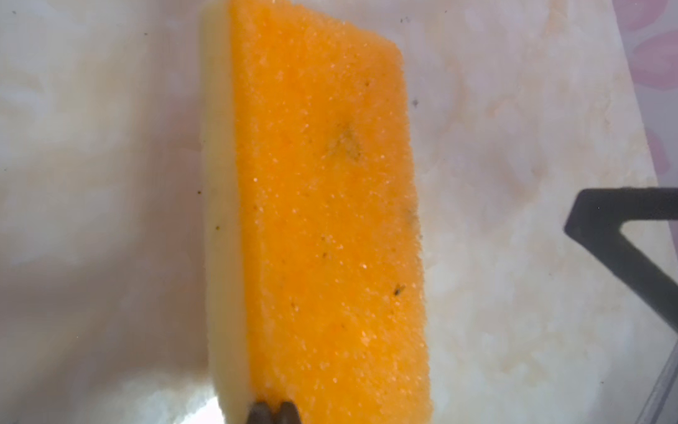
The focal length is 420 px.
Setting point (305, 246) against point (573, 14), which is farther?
point (573, 14)

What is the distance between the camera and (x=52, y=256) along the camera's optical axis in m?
0.108

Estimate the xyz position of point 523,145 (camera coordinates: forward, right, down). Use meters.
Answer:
(0.290, 0.115, -0.041)

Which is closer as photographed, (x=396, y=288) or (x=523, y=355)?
(x=396, y=288)

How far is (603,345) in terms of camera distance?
13.29 inches

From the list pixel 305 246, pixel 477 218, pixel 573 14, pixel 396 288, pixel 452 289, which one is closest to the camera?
pixel 305 246

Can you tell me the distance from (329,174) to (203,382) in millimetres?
78

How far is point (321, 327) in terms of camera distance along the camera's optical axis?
0.354 feet

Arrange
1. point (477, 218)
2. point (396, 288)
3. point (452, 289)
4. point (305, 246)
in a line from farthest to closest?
point (477, 218)
point (452, 289)
point (396, 288)
point (305, 246)

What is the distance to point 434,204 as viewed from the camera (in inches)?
8.83

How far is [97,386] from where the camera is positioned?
0.114 meters

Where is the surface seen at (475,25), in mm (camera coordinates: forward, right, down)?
(267, 81, -107)

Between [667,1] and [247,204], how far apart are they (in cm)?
52.2

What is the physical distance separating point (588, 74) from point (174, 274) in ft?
1.212

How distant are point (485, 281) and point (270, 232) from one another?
0.588 ft

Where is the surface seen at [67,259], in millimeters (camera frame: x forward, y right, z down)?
(110, -79, 13)

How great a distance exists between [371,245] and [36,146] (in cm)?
10.0

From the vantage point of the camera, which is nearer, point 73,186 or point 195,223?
point 73,186

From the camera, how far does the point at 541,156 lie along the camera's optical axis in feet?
1.002

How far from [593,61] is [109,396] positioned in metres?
0.417

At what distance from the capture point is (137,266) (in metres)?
0.123

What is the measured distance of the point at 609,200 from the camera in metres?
0.155

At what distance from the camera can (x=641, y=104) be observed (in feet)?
1.611
